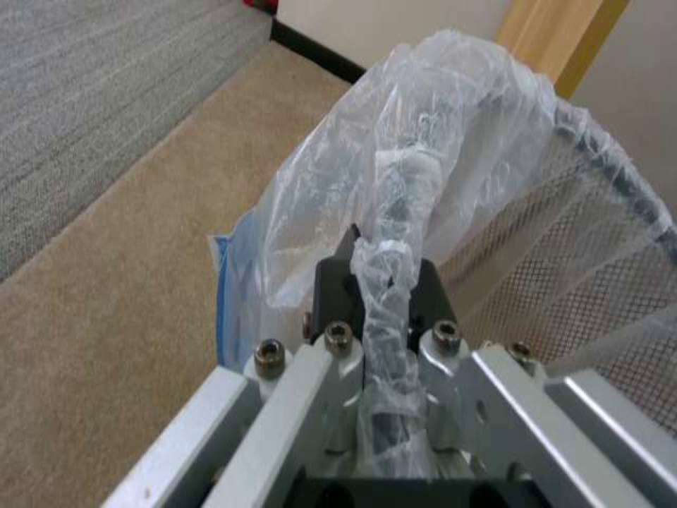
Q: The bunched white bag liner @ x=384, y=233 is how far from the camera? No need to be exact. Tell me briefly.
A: Somewhere near 11 centimetres.
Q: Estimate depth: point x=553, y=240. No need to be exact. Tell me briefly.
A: 20 centimetres from the camera.
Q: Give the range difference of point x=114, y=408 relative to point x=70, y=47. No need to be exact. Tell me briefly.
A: Looks like -35 centimetres.
